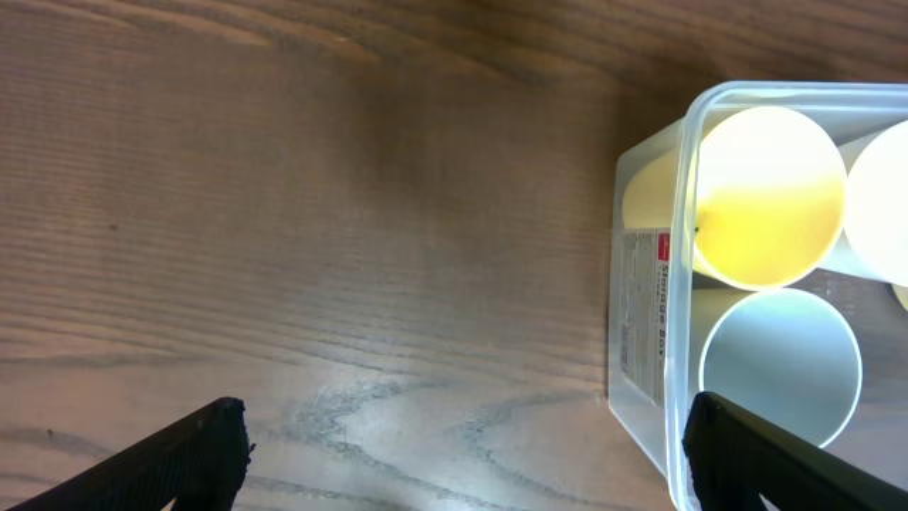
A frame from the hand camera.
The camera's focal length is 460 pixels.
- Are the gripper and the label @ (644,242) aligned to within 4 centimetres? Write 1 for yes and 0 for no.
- 0
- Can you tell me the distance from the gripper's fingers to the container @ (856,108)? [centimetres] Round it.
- Measured at the fingertips, my distance to the container @ (856,108) is 22 centimetres.
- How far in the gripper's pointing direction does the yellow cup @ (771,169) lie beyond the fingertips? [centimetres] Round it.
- In the pointing direction, the distance still to close between the jaws and the yellow cup @ (771,169) is 15 centimetres.
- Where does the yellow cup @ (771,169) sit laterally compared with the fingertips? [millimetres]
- The side offset from the fingertips to the yellow cup @ (771,169) works out to 151 millimetres right.
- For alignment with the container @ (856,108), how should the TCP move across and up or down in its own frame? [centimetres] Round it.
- The alignment correction needed for the container @ (856,108) in gripper coordinates is 17 centimetres right and 4 centimetres up.
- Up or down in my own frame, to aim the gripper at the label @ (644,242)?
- In the end effector's frame, pointing straight at the label @ (644,242) requires the gripper to move down.
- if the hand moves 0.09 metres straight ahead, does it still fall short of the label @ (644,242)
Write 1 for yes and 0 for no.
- 1
